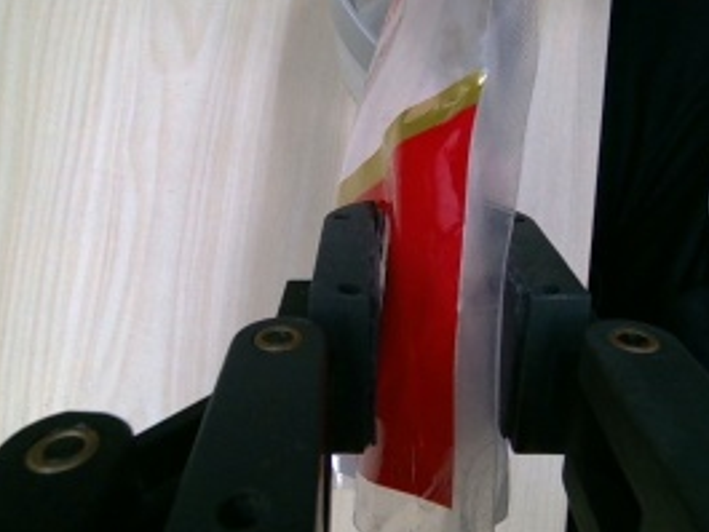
The straight-line distance between the surface at (223, 434) and the packet at (429, 322) is 4.0 cm.
In this photo, of the surface at (223, 434) and the packet at (429, 322), the more distant one is the packet at (429, 322).
Measured from the camera, the surface at (161, 100) sits behind the surface at (568, 413) by 25.5 cm.
The surface at (608, 81) is farther from the camera than the surface at (474, 276) by 31.5 cm.
The surface at (62, 62) has a depth from the camera of 34.6 cm.
